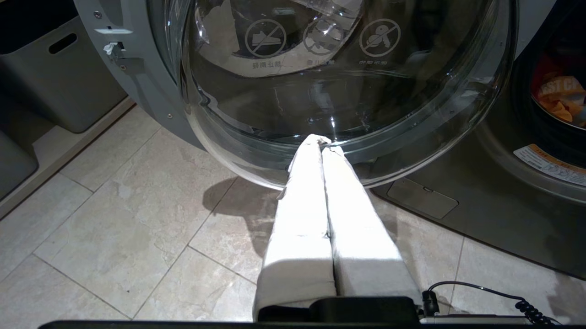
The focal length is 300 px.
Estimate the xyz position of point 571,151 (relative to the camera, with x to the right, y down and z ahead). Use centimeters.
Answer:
(51.7, -3.2, 54.2)

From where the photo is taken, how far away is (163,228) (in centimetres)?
78.4

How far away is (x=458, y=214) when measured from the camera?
0.741 metres

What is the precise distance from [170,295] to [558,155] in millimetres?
855

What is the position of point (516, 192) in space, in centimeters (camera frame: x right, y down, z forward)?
(47.0, 4.9, 61.3)

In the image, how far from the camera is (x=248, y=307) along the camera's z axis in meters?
0.690

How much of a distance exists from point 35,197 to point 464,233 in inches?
45.58

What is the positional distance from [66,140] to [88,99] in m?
0.139

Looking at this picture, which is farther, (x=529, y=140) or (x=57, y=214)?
(x=57, y=214)

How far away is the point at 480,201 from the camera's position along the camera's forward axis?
0.674 meters

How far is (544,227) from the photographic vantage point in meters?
0.662

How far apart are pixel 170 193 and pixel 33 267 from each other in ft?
1.145

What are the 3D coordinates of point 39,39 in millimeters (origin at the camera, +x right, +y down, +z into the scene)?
(-569, -294, 680)

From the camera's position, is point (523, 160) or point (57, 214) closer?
point (523, 160)

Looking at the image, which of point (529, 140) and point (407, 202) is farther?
point (407, 202)

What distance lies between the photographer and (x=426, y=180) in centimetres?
70.4

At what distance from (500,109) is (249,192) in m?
0.616

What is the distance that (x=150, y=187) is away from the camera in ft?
2.780

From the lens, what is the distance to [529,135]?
54.7 centimetres

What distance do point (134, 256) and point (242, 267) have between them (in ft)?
0.879

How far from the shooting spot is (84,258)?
732mm
